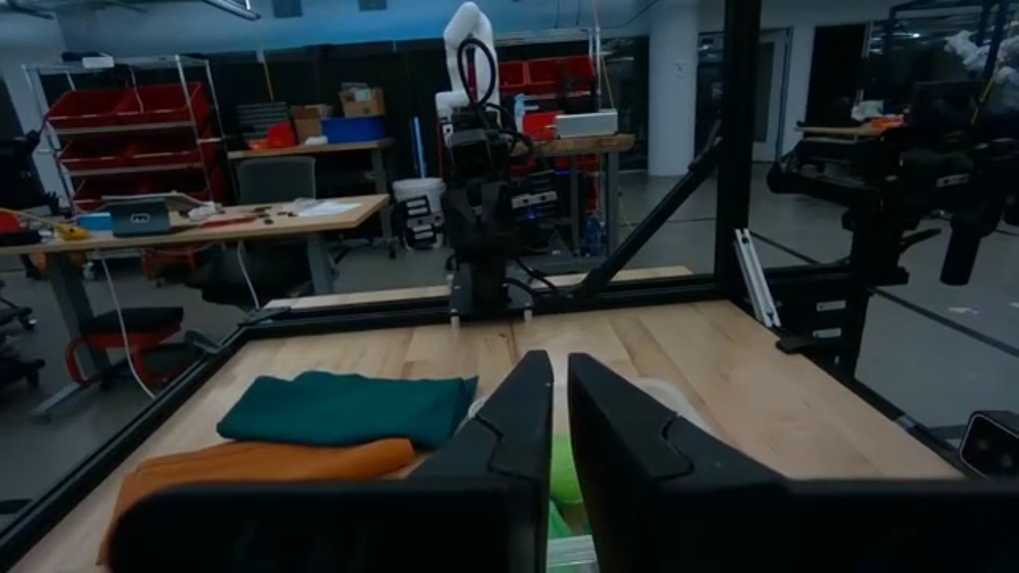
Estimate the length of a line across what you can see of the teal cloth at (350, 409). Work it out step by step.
Actual span ~ 24.0 cm
Opposite edges: (234, 404), (464, 414)
Apparent span = sqrt((464 - 234)**2 + (414 - 404)**2) = 230 px
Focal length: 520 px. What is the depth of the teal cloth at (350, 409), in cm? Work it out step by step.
Distance from the camera = focal length * actual span / apparent span = 520 * 24.0 / 230 = 54.3 cm
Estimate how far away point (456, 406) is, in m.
0.515
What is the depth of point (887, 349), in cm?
238.5
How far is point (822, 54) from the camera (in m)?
4.727
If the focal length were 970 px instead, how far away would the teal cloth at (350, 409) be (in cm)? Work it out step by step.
Distance from the camera = focal length * actual span / apparent span = 970 * 24.0 / 230 = 101.2 cm
